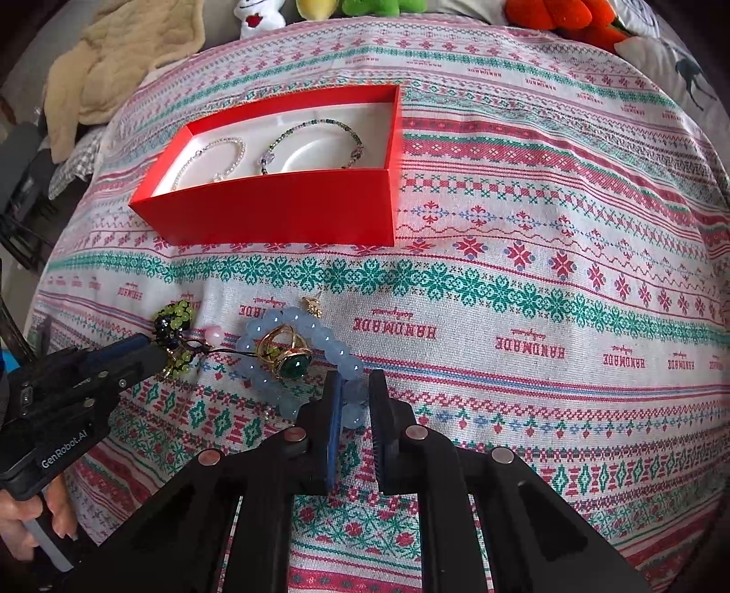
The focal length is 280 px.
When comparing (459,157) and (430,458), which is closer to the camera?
(430,458)

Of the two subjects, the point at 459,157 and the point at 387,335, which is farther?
the point at 459,157

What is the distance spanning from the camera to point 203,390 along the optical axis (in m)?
0.14

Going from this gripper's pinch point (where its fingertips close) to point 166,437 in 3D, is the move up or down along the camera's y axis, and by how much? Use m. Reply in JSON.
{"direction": "down", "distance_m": 0.041}

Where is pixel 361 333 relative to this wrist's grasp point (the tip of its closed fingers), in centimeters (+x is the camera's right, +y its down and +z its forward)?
(0.1, -2.4, 1.0)

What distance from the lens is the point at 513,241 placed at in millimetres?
135

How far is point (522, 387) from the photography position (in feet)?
0.38

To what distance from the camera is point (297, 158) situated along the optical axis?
0.497 ft

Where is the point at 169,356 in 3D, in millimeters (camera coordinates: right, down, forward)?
(-117, 30, 145)

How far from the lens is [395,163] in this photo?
0.412ft

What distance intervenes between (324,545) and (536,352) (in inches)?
5.35

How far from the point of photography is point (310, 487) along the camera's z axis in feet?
0.20

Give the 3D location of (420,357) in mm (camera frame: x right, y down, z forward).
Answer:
(29, 23, 127)

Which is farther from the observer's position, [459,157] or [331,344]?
[459,157]

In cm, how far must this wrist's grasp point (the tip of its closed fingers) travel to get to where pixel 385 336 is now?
2.7

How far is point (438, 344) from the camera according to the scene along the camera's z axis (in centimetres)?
12.8

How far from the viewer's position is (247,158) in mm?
160

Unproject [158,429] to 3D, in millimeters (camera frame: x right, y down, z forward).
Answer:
(-126, 77, 133)

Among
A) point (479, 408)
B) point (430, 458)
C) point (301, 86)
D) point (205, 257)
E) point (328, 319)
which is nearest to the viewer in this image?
point (430, 458)

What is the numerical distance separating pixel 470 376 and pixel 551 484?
3.02 inches

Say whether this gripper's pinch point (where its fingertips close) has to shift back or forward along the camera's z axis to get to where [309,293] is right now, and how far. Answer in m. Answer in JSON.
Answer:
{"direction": "forward", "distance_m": 0.022}

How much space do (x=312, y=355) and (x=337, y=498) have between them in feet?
0.22

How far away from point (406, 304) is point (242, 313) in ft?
0.30

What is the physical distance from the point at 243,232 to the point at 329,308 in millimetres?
76

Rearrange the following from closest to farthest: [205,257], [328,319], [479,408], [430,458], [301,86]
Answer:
[430,458] < [479,408] < [328,319] < [205,257] < [301,86]

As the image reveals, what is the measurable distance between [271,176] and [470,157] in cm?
14.6

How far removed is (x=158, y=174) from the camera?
0.516ft
